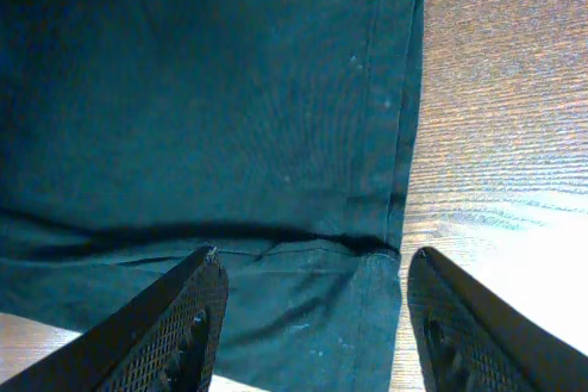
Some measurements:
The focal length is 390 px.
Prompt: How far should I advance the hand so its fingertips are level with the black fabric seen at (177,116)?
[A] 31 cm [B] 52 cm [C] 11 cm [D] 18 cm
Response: [D]

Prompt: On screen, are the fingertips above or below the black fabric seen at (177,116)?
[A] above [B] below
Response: [B]

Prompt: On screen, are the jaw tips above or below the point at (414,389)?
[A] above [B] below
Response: [A]

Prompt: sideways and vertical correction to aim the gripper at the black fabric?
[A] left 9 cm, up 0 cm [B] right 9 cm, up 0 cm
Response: [A]

